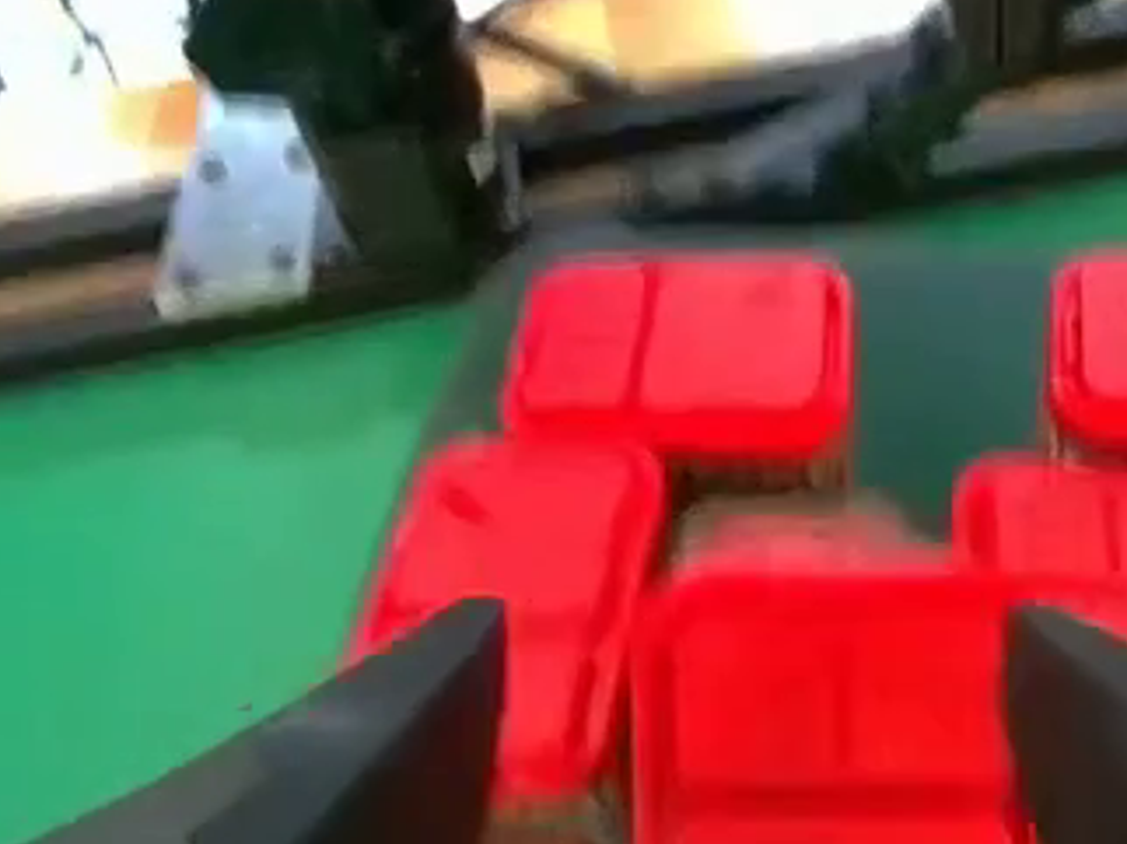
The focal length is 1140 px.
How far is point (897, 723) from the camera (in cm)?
14.3
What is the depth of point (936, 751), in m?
0.14
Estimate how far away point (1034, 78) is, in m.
0.36
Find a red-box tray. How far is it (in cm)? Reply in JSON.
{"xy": [680, 351], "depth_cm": 20.8}
